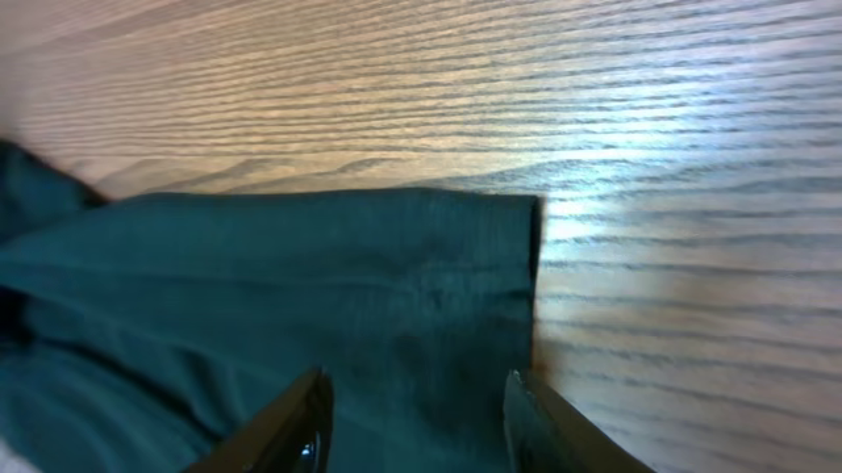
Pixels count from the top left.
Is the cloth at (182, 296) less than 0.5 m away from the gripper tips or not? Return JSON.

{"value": true}

